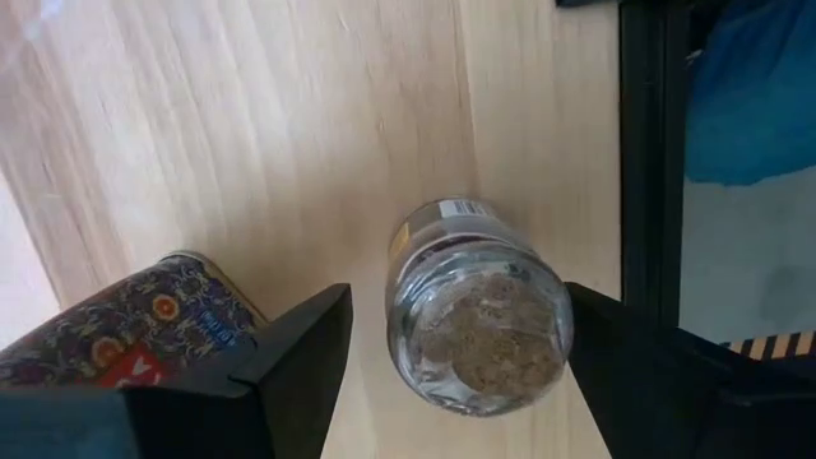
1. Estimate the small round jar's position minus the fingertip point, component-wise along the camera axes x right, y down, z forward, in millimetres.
(3, -1, -27)
